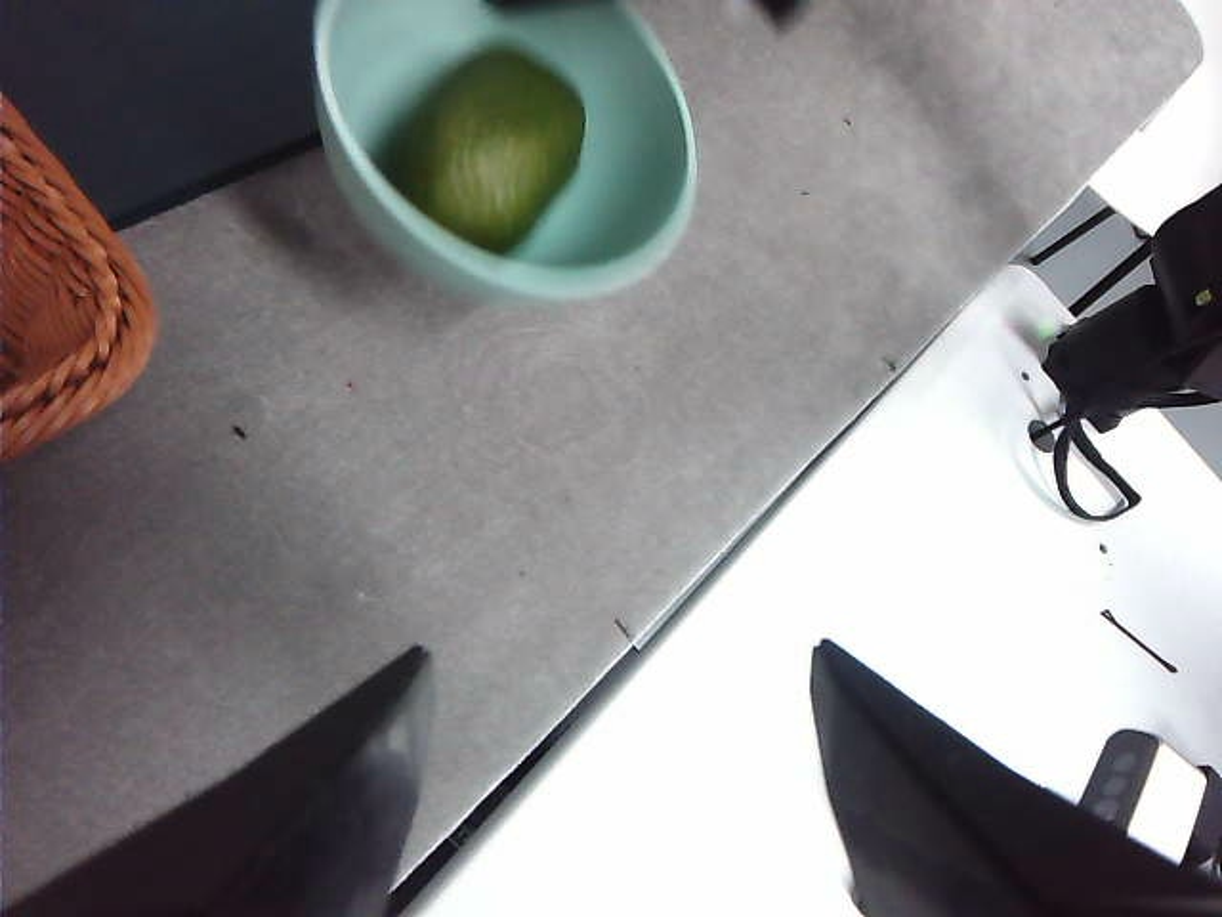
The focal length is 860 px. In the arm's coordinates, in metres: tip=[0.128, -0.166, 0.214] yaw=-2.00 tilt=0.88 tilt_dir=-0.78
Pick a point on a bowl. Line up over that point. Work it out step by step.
Bowl: pixel (384, 52)
Going straight down, the gripper lands at: (401, 793)
Offset right in the picture ≈ -0.045 m
Offset up in the picture ≈ 0.231 m
Picture right, in the arm's axes = (cos(yaw), sin(yaw)) = (cos(-2.00), sin(-2.00)) = (-0.416, -0.909)
Picture up, in the arm's axes = (-sin(yaw), cos(yaw)) = (0.909, -0.416)
Move = offset right * picture right + offset up * picture up = -0.045 * (-0.416, -0.909) + 0.231 * (0.909, -0.416) = (0.229, -0.055) m
Target = tip + move = (0.128, -0.166) + (0.229, -0.055) = (0.357, -0.221) m
Distance to move = sqrt(0.229^2 + (-0.055)^2) = 0.236 m
Lined up before moving (within 0.02 m)? 0.236 >= 0.02, so no
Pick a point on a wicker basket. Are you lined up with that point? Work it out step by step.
Wicker basket: pixel (79, 316)
Going straight down, the gripper lands at: (401, 793)
Offset right in the picture ≈ -0.113 m
Offset up in the picture ≈ 0.117 m
Picture right, in the arm's axes = (cos(yaw), sin(yaw)) = (cos(-2.00), sin(-2.00)) = (-0.416, -0.909)
Picture up, in the arm's axes = (-sin(yaw), cos(yaw)) = (0.909, -0.416)
Move = offset right * picture right + offset up * picture up = -0.113 * (-0.416, -0.909) + 0.117 * (0.909, -0.416) = (0.153, 0.054) m
Target = tip + move = (0.128, -0.166) + (0.153, 0.054) = (0.281, -0.112) m
Distance to move = sqrt(0.153^2 + 0.054^2) = 0.162 m
Lined up (within 0.02 m)? 0.162 >= 0.02, so no
